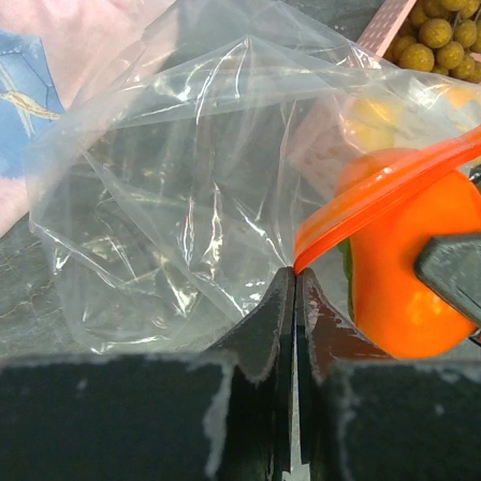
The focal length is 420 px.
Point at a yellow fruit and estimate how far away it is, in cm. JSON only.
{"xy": [418, 57], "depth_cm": 34.1}
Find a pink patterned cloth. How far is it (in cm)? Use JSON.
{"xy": [35, 29], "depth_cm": 21.0}
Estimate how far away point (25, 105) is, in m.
0.224
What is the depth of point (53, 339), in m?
0.225
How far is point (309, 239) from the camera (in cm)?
14.2
